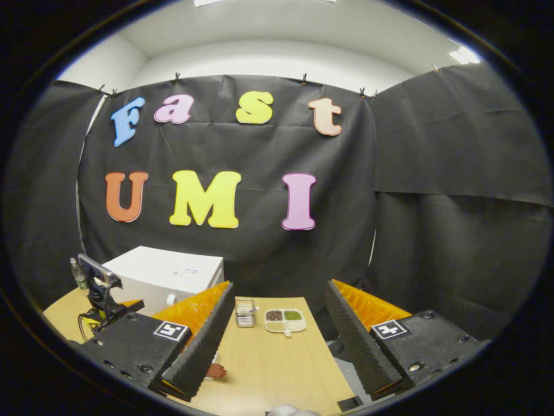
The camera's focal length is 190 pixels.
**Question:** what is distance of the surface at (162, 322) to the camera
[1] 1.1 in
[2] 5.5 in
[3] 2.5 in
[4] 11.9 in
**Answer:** 3

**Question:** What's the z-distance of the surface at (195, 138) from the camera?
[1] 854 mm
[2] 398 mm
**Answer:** 1

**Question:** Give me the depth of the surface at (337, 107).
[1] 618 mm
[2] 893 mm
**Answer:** 2

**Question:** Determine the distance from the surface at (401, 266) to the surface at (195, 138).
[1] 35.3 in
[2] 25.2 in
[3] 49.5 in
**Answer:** 3

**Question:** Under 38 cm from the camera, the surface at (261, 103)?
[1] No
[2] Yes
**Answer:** 1

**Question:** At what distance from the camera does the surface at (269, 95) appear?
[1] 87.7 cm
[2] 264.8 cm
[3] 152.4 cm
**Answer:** 1

